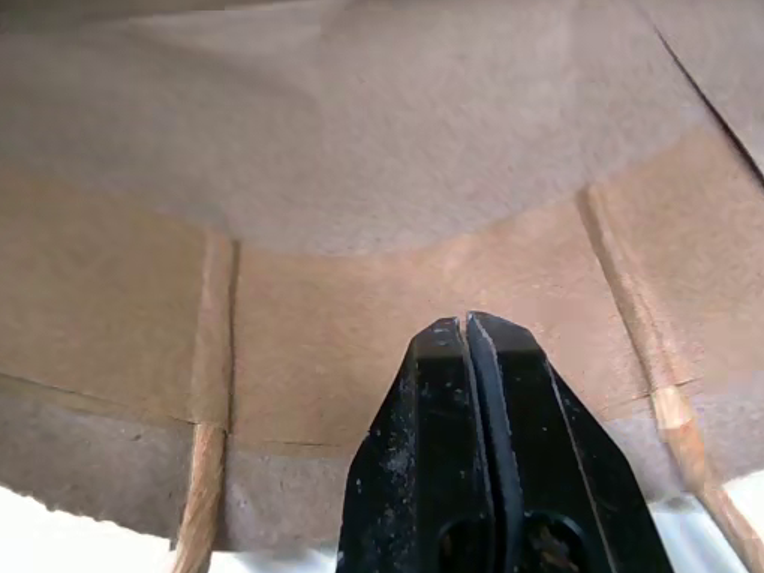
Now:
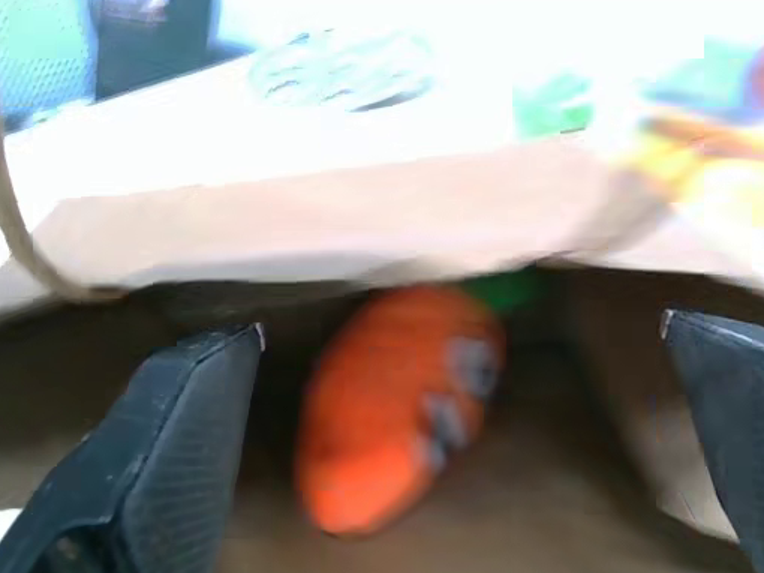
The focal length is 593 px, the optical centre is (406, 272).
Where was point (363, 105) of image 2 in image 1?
out of view
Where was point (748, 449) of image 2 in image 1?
on the gripper
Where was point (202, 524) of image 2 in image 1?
on the gripper
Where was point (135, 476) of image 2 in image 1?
on the gripper
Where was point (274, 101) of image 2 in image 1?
out of view
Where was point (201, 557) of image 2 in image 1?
on the gripper
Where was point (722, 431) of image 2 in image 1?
on the gripper
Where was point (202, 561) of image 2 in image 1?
on the gripper
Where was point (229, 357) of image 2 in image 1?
on the gripper
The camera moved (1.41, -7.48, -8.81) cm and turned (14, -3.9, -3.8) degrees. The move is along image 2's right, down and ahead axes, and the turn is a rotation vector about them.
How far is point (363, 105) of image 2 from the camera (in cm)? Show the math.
Same point in image 1: out of view, so can't triangulate
Depth by eye ≈ 59.8 cm
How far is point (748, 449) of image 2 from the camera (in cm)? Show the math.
Same point in image 1: it moves with the camera, so can't triangulate
Depth by eye ≈ 8.0 cm
